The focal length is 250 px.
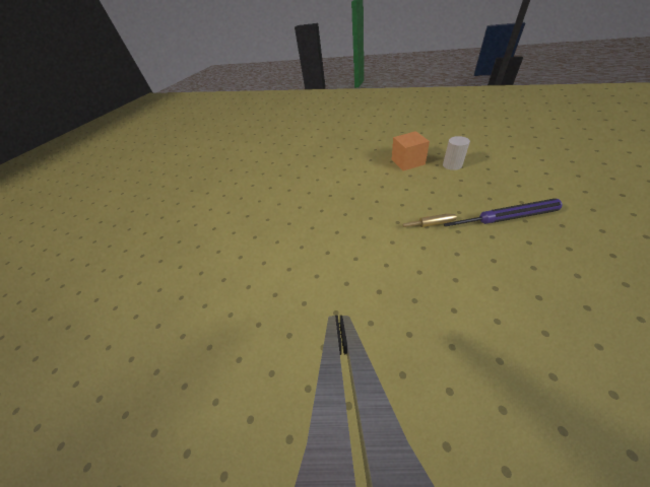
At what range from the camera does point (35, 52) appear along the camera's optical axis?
20.91 inches

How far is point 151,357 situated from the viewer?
0.194 m

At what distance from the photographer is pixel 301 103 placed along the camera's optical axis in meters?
0.522

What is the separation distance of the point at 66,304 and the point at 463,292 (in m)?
0.366

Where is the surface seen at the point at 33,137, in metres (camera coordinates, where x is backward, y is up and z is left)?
(-0.551, 0.237, 0.651)

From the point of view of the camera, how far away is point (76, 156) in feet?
1.610

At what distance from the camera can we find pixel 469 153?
1.054 ft

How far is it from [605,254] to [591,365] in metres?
0.105

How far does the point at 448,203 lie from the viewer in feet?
0.871

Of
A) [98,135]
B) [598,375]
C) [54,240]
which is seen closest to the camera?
[598,375]

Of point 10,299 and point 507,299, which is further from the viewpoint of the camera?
point 10,299

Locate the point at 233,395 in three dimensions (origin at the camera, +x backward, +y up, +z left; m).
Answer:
(-0.169, -0.104, 0.063)

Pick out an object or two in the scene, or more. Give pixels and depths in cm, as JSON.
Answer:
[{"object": "plug", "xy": [432, 220], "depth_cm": 24.1}, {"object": "cube", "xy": [409, 150], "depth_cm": 29.6}, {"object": "cap", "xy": [456, 152], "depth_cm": 28.7}, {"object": "screwdriver", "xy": [514, 212], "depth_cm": 23.0}]

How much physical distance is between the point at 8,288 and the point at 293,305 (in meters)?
0.320

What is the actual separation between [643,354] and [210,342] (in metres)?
0.292

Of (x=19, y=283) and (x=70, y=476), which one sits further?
(x=19, y=283)

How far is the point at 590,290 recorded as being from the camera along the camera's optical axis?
0.605 ft

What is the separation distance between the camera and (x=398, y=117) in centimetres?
41.9
